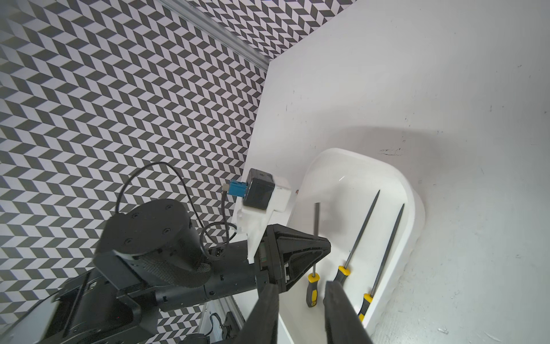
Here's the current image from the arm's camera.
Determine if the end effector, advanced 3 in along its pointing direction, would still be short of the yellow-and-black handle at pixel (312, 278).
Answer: yes
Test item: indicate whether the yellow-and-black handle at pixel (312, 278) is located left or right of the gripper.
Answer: right
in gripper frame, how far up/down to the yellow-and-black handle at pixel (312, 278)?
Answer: down by 6.9 in
